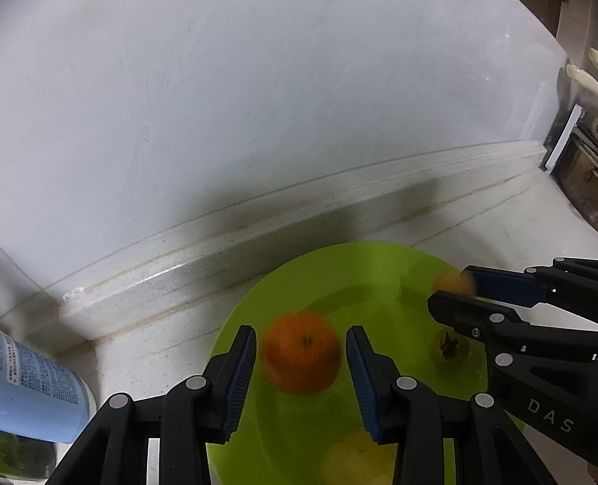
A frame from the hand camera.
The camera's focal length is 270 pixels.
Say how far point (119,222) is from the green plate at (252,317).
(A) 21.4cm
(B) 2.4cm
(C) 10.3cm
(D) 5.0cm

C

What depth does the camera see the green plate at (252,317) at?
(A) 16.6cm
(B) 4.0cm
(C) 10.4cm
(D) 6.5cm

A

Would you say point (263,55) lies more than 16cm from where the camera is?
(A) No
(B) Yes

A

camera to point (327,412) distance pls
(A) 7.4cm
(B) 14.0cm

B

Based on this photo, what's the distance between point (327,412) and point (128,213)?
(A) 16.9cm
(B) 31.1cm

A

